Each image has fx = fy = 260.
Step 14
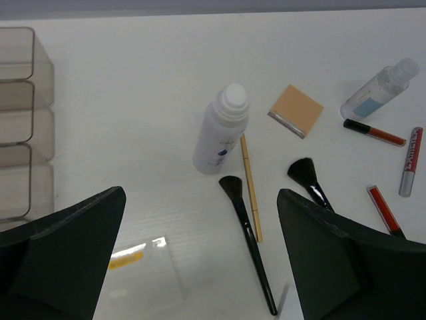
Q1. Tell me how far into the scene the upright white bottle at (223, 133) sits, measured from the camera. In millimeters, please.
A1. ~243 millimeters.

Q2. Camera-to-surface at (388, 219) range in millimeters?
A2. ~363 millimeters.

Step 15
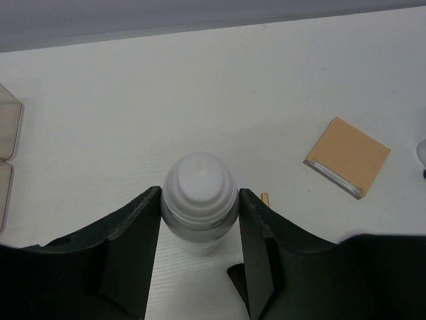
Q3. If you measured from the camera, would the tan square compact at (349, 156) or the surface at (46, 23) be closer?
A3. The tan square compact at (349, 156).

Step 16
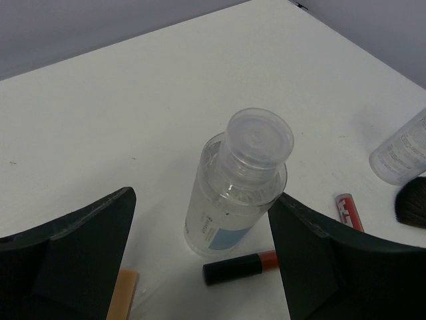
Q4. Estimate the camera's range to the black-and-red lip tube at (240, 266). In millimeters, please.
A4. ~170 millimeters.

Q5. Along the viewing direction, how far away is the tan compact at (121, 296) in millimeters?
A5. ~148 millimeters.

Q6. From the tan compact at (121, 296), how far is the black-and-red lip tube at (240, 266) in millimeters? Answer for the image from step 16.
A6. ~75 millimeters.

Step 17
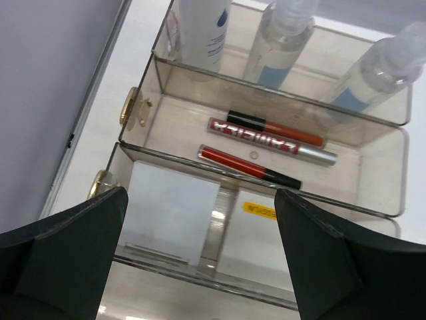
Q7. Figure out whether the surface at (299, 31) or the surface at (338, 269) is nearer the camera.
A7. The surface at (338, 269).

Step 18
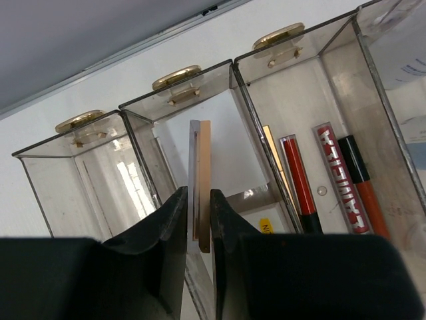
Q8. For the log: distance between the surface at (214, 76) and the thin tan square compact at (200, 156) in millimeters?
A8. ~76 millimeters.

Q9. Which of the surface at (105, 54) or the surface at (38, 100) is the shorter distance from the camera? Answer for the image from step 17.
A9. The surface at (38, 100).

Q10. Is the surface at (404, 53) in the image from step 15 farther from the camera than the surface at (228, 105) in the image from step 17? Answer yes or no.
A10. Yes.

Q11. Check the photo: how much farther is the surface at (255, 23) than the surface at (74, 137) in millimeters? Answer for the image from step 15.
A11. ~84 millimeters.

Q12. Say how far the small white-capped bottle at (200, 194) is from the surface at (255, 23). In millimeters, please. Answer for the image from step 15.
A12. ~345 millimeters.

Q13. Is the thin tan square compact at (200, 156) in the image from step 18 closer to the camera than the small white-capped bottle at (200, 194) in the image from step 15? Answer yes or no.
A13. No.

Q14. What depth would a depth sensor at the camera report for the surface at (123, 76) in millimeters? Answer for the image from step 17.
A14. ~281 millimeters.

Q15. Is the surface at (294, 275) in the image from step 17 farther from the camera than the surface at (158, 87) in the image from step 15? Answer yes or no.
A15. No.

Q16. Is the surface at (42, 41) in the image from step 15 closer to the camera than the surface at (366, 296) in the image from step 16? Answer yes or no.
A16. No.

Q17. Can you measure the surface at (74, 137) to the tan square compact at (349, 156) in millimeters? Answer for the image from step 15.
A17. ~295 millimeters.

